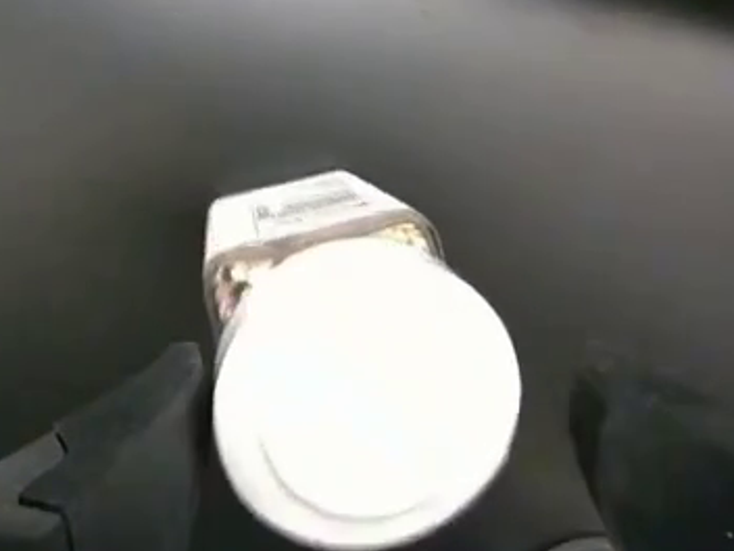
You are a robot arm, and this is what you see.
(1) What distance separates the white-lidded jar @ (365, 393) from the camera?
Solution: 9.0 centimetres
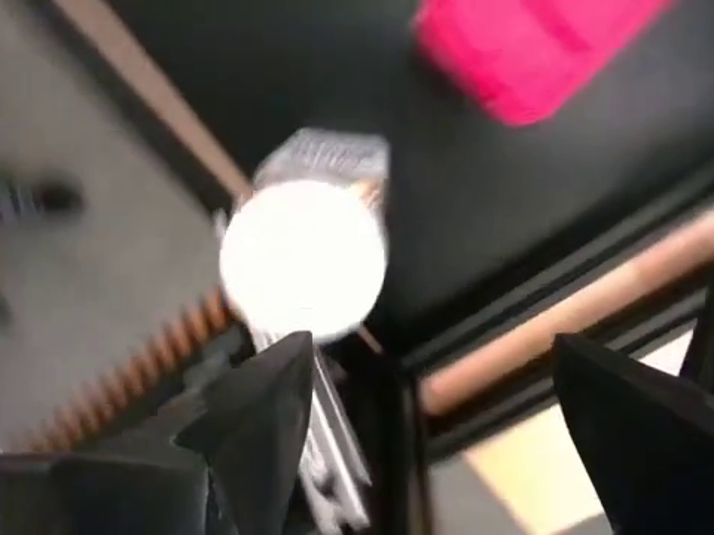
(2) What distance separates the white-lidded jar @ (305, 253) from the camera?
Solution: 13.4 centimetres
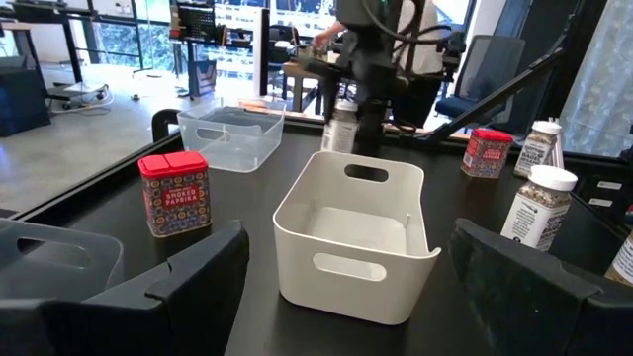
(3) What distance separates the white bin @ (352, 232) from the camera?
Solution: 43.2 centimetres
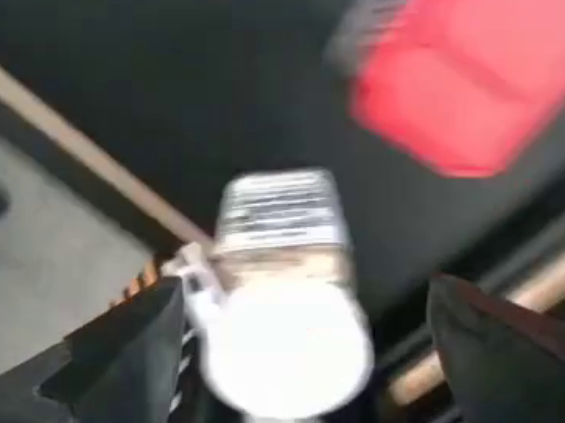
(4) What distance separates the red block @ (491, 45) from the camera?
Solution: 13.4 centimetres
